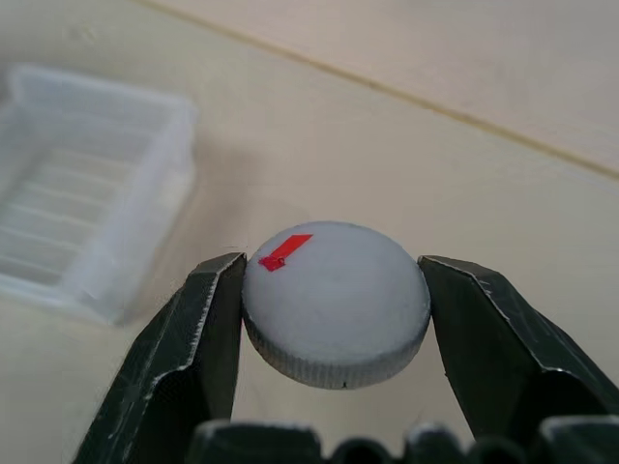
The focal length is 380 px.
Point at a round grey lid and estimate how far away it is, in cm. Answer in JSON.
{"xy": [338, 309], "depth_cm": 8.4}
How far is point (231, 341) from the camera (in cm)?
8.3
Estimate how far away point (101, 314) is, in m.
0.15
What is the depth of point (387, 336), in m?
0.08
